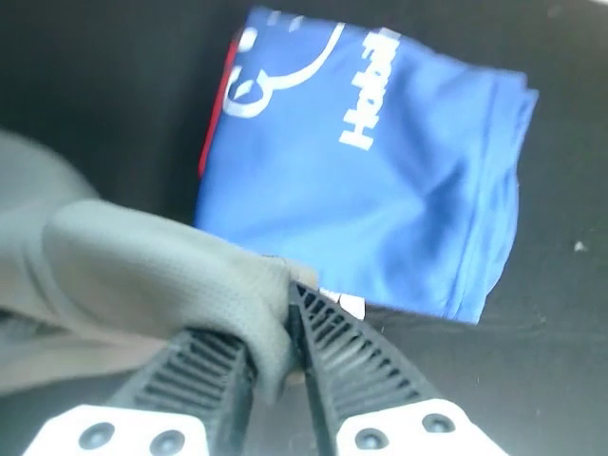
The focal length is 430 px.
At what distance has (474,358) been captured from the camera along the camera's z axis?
1.049ft

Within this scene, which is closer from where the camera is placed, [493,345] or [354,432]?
[354,432]

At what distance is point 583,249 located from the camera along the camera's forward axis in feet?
1.13

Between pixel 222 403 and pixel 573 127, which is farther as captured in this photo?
pixel 573 127

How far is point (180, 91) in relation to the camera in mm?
289

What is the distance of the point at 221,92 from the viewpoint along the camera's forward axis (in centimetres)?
24.9

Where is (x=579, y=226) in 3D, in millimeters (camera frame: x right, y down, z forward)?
(212, -1, 345)

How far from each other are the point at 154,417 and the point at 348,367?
0.04 meters

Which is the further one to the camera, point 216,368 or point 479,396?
point 479,396

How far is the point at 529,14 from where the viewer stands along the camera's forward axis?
347mm

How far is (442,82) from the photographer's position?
0.823 ft

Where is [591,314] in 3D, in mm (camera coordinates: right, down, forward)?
(220, 69, 341)

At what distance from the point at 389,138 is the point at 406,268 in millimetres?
77

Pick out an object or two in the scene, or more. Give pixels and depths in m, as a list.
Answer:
- grey shirt (162,257): 0.106 m

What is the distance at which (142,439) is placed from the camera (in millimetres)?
72

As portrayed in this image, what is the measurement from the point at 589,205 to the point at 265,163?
10.79 inches

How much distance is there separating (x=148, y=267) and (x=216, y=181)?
132mm

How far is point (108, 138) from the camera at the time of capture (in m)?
0.28
